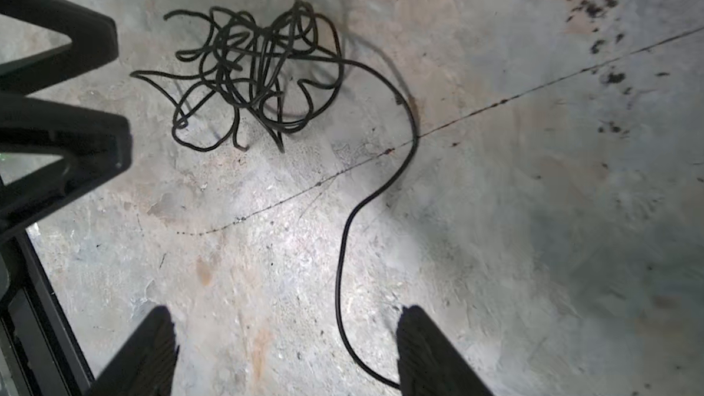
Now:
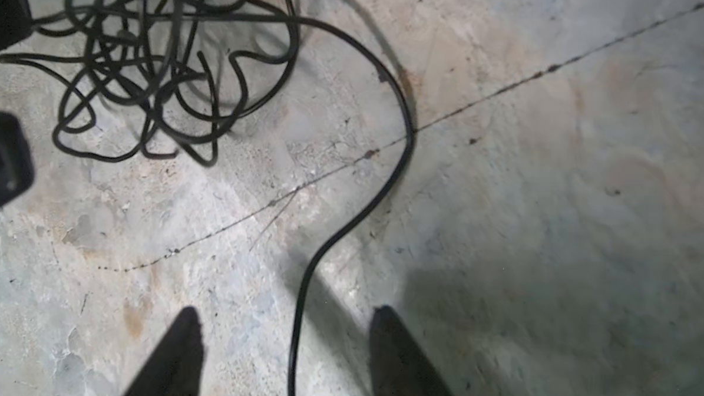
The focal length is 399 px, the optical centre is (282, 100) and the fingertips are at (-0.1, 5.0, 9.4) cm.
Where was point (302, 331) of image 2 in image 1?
[341, 270]
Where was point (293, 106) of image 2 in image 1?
[337, 118]
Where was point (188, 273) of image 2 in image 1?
[251, 235]
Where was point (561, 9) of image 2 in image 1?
[509, 66]
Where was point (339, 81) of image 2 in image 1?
[369, 103]
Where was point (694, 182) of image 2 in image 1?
[580, 171]
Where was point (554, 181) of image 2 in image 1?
[502, 170]
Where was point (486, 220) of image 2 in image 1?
[462, 194]
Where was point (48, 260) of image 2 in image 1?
[133, 228]
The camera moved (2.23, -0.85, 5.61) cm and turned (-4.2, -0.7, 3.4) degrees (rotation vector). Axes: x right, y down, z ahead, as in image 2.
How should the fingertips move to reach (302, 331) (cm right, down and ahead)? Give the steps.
Match in image 1: (341, 270)
Lens distortion: small
Corrected for the turn = (341, 270) rotated by (4.2, 0.7, -3.4) degrees = (353, 233)
Disparity in y = 233 - 331 = -98 px
Pixels from centre = 233 - 100 = 133 px
Depth = (focal length * move down - pixels from centre * move ahead) / disparity = (399 * (-0.85) - 133 * 5.61) / (-98) = (-339.15 - 746.13) / (-98) = -1085.28 / (-98) = 11.1 cm
Right of the camera ≈ 0.5 cm
Down from the camera ≈ 6.1 cm
From the fingertips = (right, down, depth) - fingertips = (0.5, 6.1, 11.1) - (-0.1, 5.0, 9.4) = (0.6, 1.1, 1.7) cm
Is that point where the fingertips would close? maybe
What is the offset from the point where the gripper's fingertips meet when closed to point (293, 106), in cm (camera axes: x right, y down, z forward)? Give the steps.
Match in image 1: (337, 118)
Lens distortion: small
Corrected for the turn = (337, 118) rotated by (4.2, 0.7, -3.4) degrees = (342, 85)
Disparity in x = 342 - 293 = 49 px
Pixels from centre = 342 - 282 = 60 px
Depth = (focal length * move right - pixels from centre * move ahead) / disparity = (399 * 2.23 - 60 * 5.61) / 49 = (889.77 - 336.6) / 49 = 553.17 / 49 = 11.3 cm
Right of the camera = (x - centre x) * depth / focal length = (293 - 282) * 11.3 / 399 = 0.3 cm
Down from the camera = (y - centre y) * depth / focal length = (106 - 100) * 11.3 / 399 = 0.2 cm
From the fingertips = (right, down, depth) - fingertips = (0.3, 0.2, 11.3) - (-0.1, 5.0, 9.4) = (0.4, -4.8, 1.9) cm
Is that point where the fingertips would close? no
